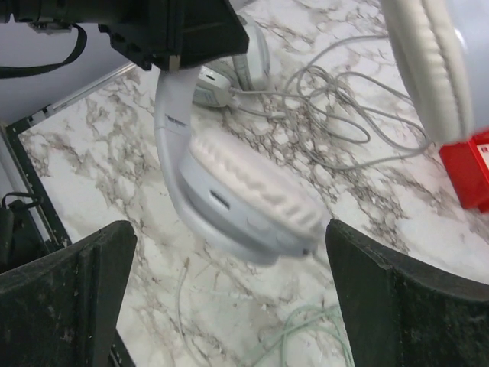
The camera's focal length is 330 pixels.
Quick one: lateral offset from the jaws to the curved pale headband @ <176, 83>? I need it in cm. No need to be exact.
My estimate is 4 cm to the left.
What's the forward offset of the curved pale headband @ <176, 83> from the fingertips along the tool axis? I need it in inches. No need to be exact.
Around 5 in to go.
